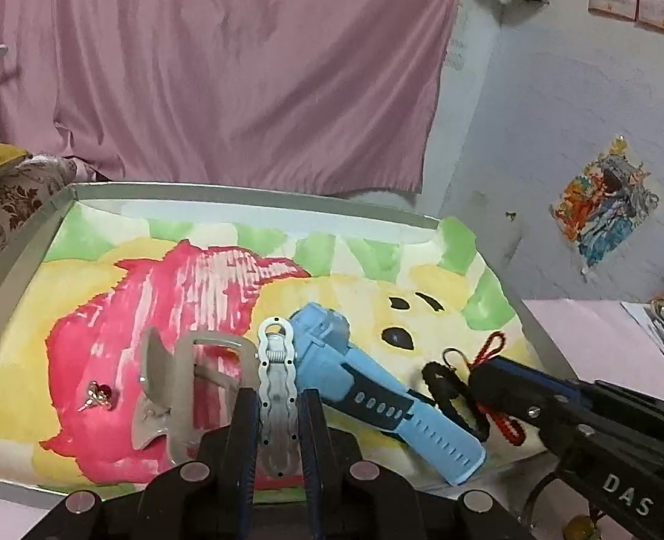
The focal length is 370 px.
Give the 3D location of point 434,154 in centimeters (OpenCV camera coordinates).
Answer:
(41.0, -45.3, 138.0)

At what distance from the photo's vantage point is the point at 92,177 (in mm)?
907

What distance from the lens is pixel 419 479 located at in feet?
0.48

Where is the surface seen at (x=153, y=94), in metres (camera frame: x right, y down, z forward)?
(-0.525, -0.560, 0.967)

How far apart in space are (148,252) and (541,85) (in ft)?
4.27

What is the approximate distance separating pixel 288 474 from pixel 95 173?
45.63 inches

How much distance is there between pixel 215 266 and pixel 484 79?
1426 millimetres

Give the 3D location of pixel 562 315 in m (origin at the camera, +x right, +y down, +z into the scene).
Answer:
(0.246, 0.041, 0.337)

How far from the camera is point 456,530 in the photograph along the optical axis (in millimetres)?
62

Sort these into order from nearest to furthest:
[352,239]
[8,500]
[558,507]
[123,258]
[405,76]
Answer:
[8,500], [558,507], [123,258], [352,239], [405,76]

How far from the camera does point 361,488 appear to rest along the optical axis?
0.227 ft

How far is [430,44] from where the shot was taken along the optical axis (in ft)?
3.57

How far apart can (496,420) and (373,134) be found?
1.21m

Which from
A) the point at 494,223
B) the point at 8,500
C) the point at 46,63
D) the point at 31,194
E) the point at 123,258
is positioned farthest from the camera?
the point at 494,223

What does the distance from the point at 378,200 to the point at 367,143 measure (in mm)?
260

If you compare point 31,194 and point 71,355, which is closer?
point 71,355

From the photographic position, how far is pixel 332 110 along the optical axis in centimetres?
115.7

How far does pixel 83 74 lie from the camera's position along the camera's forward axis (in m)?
0.84

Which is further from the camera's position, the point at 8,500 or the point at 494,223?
the point at 494,223

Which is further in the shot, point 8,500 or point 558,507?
point 558,507

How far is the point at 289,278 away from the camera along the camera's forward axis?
0.26 metres

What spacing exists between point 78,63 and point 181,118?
39.4 cm

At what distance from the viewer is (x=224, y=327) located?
0.20 metres
